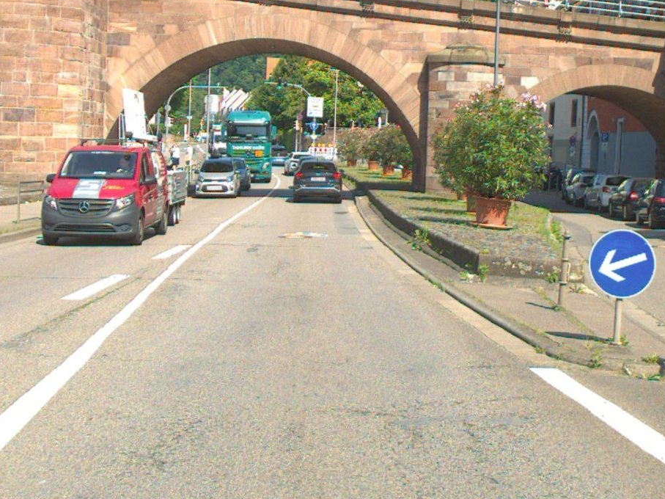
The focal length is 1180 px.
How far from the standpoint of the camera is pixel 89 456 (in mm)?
6643

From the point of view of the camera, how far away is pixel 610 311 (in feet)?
45.3

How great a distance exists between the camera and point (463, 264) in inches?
691

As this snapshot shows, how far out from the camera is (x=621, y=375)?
9504 mm

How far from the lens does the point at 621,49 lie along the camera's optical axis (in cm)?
4251

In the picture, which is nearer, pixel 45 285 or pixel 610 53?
pixel 45 285

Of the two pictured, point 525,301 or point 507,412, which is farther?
point 525,301

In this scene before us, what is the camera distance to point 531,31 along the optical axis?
42.4m

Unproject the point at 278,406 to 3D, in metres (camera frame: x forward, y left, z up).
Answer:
(7.93, 0.36, -0.99)

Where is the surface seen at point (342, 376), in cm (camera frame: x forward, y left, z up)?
(906, -8, -92)

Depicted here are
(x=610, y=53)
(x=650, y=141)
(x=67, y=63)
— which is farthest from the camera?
(x=650, y=141)

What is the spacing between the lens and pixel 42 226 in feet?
85.7

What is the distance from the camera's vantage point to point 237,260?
19453 mm

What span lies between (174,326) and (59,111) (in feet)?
91.8

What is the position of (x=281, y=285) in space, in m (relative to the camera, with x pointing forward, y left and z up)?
(15.66, 0.67, -0.46)

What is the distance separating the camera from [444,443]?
695cm

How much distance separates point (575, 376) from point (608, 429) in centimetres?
195

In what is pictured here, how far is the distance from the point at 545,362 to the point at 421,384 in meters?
1.65

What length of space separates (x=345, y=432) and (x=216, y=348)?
144 inches

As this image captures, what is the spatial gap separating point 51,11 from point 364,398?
105 feet

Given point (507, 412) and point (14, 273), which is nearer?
point (507, 412)

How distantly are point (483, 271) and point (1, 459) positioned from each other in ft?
35.4

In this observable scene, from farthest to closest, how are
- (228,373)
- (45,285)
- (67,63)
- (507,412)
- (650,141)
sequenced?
(650,141), (67,63), (45,285), (228,373), (507,412)
